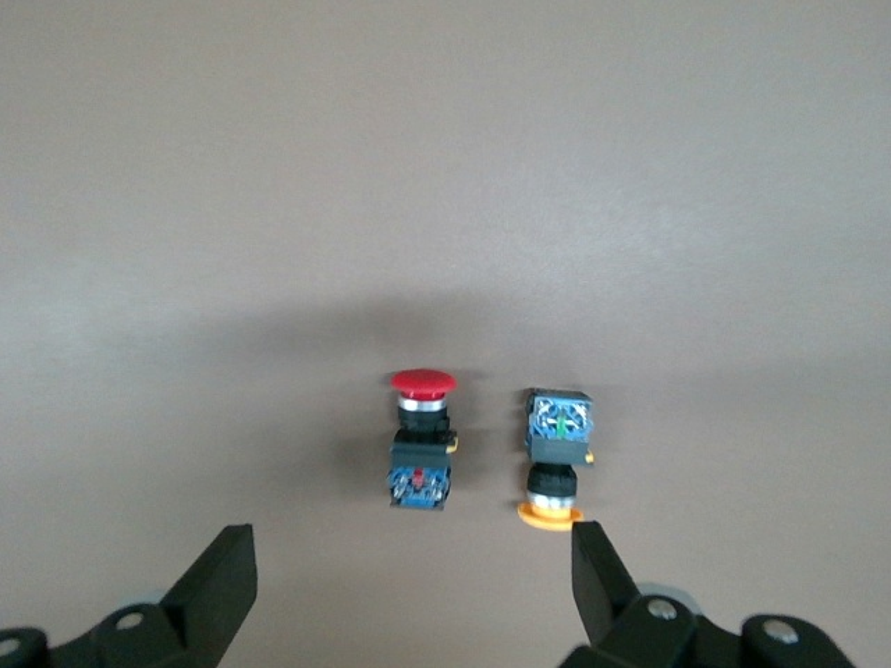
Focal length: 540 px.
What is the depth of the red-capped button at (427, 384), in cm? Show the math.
Real size ~ 3.7 cm
Edge pixels: (391, 384), (455, 384)
Size in the image = 455 - 391 = 64 px
Distance from the camera = focal length * real size / size in the image = 540 * 3.7 / 64 = 31.2 cm
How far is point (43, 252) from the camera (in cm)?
33.9
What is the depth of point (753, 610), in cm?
33.9
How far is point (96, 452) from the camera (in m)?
0.351
